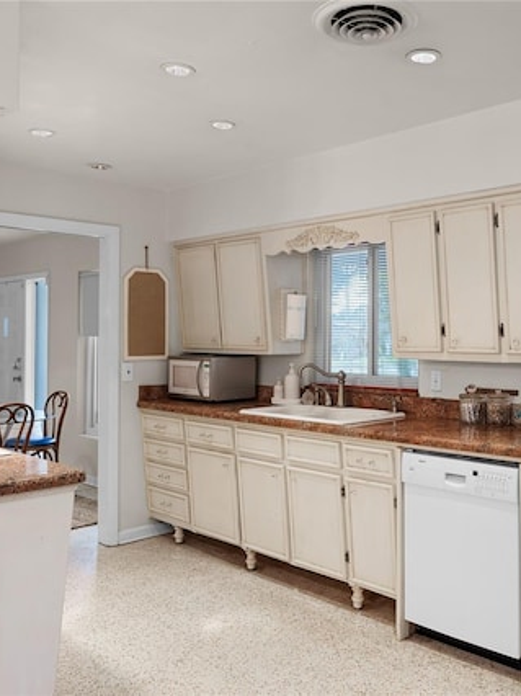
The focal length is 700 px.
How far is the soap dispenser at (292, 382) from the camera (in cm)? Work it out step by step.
Endpoints: (291, 363), (292, 400)
Actual span ≈ 23.9 cm
Apparent span = √((292 − 291)² + (400 − 363)²) = 37 px
Distance from the camera = focal length × actual span / apparent span = 700 × 23.9 / 37 = 452.2 cm
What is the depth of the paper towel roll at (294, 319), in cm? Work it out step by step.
Endpoints: (295, 291), (293, 341)
Actual span ≈ 31.9 cm
Apparent span = √((295 − 293)² + (341 − 291)²) = 50 px
Distance from the camera = focal length × actual span / apparent span = 700 × 31.9 / 50 = 446.6 cm
